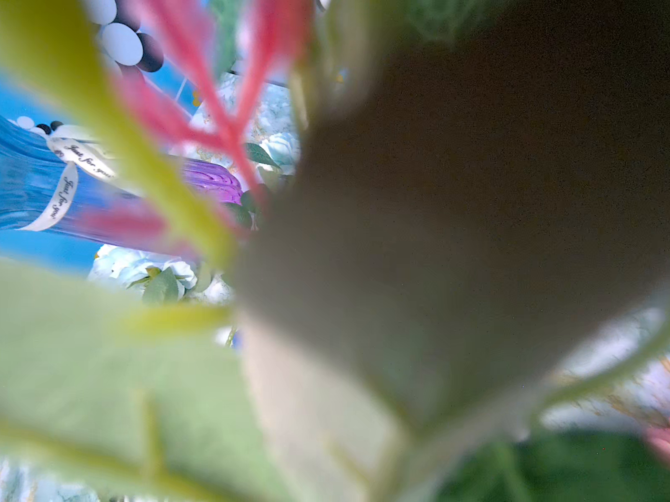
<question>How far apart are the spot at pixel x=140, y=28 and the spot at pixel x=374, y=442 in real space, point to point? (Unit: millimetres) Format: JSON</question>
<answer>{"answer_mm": 577}</answer>
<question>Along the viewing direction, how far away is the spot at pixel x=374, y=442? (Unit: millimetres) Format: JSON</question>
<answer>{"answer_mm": 67}</answer>
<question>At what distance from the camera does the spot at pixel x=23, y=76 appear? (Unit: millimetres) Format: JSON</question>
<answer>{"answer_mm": 48}</answer>
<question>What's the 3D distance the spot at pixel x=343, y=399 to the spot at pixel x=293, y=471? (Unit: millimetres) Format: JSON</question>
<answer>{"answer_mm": 18}</answer>
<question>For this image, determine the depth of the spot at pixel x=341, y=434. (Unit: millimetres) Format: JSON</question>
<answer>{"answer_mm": 72}</answer>
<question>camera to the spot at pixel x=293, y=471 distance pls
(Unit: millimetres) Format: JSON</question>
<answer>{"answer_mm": 65}</answer>
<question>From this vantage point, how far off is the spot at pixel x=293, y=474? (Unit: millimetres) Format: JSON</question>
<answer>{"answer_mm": 65}</answer>
